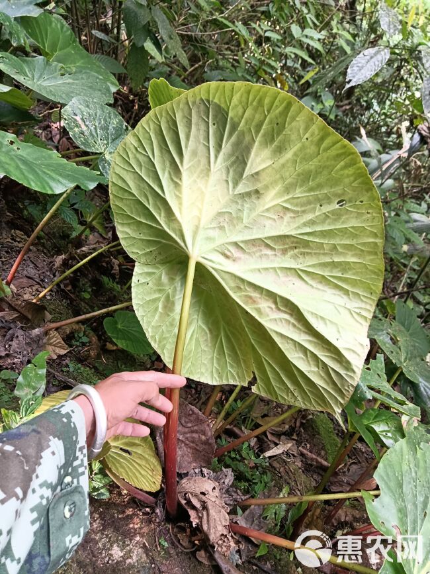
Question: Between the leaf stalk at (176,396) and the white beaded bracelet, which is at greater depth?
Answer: The leaf stalk

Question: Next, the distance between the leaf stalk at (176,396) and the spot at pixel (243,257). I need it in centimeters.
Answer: About 20.2 cm

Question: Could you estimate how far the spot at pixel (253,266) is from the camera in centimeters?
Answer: About 66.2 cm

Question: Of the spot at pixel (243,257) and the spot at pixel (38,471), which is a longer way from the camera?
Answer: The spot at pixel (243,257)

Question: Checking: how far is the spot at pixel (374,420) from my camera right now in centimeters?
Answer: About 75.7 cm

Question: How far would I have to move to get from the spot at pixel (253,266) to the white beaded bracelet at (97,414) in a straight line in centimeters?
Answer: About 27.3 cm

